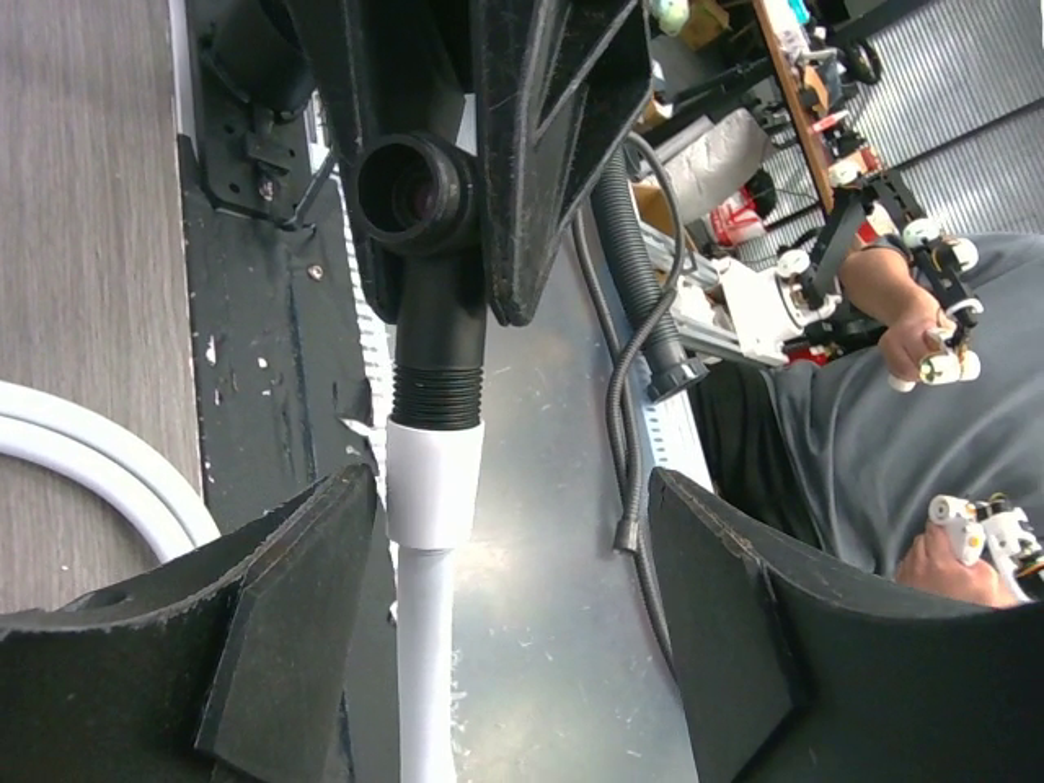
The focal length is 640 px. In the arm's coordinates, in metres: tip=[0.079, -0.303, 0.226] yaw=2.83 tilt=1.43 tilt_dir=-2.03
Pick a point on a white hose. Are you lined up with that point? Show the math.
White hose: at (53, 433)
Going straight down, the gripper lands at: (150, 596)
Error right in the picture ≈ -0.057 m
Error up in the picture ≈ 0.056 m
Picture right, in the arm's axes = (cos(yaw), sin(yaw)) = (cos(2.83), sin(2.83)) = (-0.952, 0.307)
Picture up, in the arm's axes = (-sin(yaw), cos(yaw)) = (-0.307, -0.952)
Move = error right × picture right + error up × picture up = -0.057 × (-0.952, 0.307) + 0.056 × (-0.307, -0.952) = (0.037, -0.071) m
New position = tip + move = (0.079, -0.303) + (0.037, -0.071) = (0.116, -0.374) m
Length of the move = √(0.037² + (-0.071)²) = 0.080 m
Lined up (within 0.02 m)? 0.080 ≥ 0.02, so no
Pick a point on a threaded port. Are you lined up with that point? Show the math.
Threaded port: at (433, 398)
Going straight down, the gripper lands at: (150, 596)
Error right in the picture ≈ -0.026 m, after correcting for the viewing angle (in raw pixels, the point is right of the landing spot)
Error up in the picture ≈ 0.009 m
Picture right, in the arm's axes = (cos(yaw), sin(yaw)) = (cos(2.83), sin(2.83)) = (-0.952, 0.307)
Picture up, in the arm's axes = (-sin(yaw), cos(yaw)) = (-0.307, -0.952)
Move = error right × picture right + error up × picture up = -0.026 × (-0.952, 0.307) + 0.009 × (-0.307, -0.952) = (0.022, -0.017) m
New position = tip + move = (0.079, -0.303) + (0.022, -0.017) = (0.101, -0.320) m
Length of the move = √(0.022² + (-0.017)²) = 0.028 m
Lined up (within 0.02 m)? 0.028 ≥ 0.02, so no
